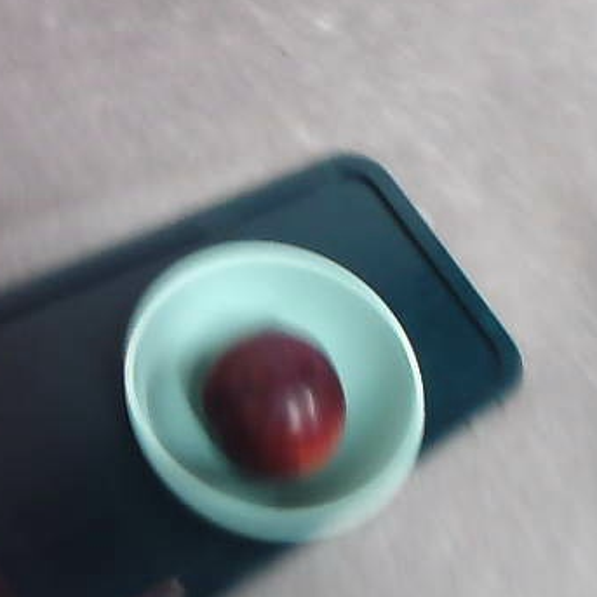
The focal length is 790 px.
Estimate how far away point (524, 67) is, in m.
0.54
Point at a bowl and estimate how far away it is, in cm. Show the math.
Location: (368, 322)
Edge pixels: (126, 392), (423, 392)
Size in the image = 423 - 126 = 297 px
Physical size ≈ 12.3 cm
Distance from the camera = focal length * physical size / size in the image = 790 * 12.3 / 297 = 32.7 cm
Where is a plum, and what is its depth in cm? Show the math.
Location: (274, 406)
Edge pixels: (255, 336), (297, 478)
Size in the image = sqrt((297 - 255)^2 + (478 - 336)^2) = 148 px
Physical size ≈ 6.3 cm
Distance from the camera = focal length * physical size / size in the image = 790 * 6.3 / 148 = 33.6 cm
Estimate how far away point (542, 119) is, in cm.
52.5
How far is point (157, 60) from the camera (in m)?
0.43
